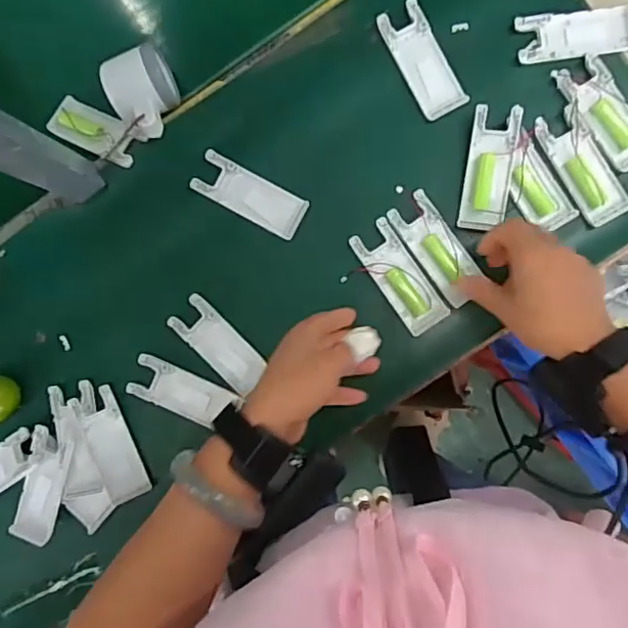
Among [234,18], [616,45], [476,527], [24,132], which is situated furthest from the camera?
[234,18]

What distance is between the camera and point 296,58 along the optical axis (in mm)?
539

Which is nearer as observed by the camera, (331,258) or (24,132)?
(24,132)

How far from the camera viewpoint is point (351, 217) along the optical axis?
0.532 meters

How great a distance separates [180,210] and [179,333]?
0.114 meters

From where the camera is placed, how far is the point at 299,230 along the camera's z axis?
0.536 meters

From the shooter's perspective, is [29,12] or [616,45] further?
[29,12]

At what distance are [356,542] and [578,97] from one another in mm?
434

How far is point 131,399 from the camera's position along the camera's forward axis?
55.8 cm

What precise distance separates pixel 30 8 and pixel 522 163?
1.941 ft

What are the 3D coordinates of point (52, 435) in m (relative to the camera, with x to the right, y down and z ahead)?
(-0.246, 0.114, 0.552)

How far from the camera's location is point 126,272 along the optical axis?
0.554 m

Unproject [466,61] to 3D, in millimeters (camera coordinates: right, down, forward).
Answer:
(138, -227, 529)

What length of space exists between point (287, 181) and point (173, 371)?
206mm

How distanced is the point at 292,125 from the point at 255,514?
1.114 ft

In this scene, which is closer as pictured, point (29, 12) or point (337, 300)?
point (337, 300)

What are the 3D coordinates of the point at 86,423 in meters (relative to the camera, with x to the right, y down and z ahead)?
(-0.213, 0.103, 0.551)

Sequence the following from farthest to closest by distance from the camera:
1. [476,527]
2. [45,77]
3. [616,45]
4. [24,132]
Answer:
[45,77]
[616,45]
[24,132]
[476,527]

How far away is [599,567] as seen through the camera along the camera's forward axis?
24.5 cm

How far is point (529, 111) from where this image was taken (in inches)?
20.64

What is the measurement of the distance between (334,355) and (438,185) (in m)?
0.200

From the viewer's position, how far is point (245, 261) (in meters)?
0.539

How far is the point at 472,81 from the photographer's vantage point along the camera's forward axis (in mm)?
529
